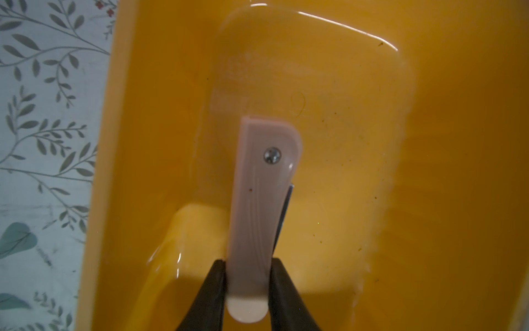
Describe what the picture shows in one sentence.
Dark gripper fingers hold a pale pinkish, elongated object with a round metallic fastener over a yellow-orange bin, which sits on a light surface with a leafy pattern.
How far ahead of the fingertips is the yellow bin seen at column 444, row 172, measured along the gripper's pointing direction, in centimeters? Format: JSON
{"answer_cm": 2.5}
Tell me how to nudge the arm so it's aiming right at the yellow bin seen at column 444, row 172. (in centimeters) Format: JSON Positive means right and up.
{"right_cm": 10.4, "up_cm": 3.9}
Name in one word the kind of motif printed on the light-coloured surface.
Leaves
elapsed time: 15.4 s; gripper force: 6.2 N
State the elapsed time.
15.4 s
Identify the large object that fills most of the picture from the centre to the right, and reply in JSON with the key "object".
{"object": "yellow-orange bin"}
